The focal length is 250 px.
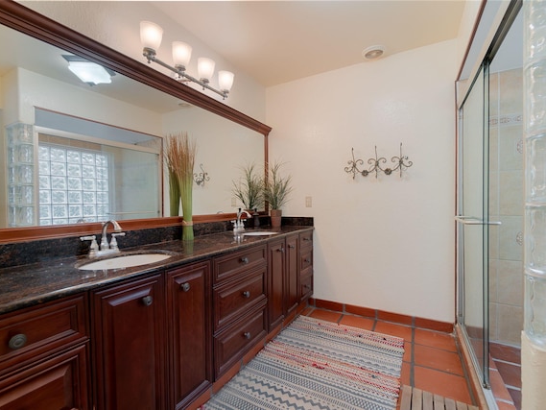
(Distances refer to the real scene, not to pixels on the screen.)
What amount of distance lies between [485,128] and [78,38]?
223 centimetres

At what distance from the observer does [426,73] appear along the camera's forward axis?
7.10 feet

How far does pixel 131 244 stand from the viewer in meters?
1.52

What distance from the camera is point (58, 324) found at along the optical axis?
78cm

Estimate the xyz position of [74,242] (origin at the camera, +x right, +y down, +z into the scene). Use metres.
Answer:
(-1.00, 0.19, 1.26)

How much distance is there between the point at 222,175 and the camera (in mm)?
2316

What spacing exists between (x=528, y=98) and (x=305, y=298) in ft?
7.22

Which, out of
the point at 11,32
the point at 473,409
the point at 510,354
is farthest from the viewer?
the point at 510,354

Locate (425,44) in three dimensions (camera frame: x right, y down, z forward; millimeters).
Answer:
(1271, -1336, 2135)

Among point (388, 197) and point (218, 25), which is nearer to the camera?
point (218, 25)

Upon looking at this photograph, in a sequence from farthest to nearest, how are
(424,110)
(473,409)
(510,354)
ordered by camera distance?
(424,110) > (510,354) > (473,409)

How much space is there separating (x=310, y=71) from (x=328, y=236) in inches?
66.0

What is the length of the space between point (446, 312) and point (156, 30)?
2.96m

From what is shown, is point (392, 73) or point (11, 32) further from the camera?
point (392, 73)

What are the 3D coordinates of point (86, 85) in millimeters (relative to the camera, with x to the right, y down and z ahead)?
(-1002, -640, 1351)

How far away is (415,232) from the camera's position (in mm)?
2232

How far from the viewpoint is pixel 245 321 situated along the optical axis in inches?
64.0

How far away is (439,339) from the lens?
80.9 inches

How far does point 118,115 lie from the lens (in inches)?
60.1

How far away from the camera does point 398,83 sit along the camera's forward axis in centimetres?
226

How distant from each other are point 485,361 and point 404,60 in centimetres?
227

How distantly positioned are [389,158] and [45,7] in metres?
2.44

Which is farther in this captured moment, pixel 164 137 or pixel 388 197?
pixel 388 197
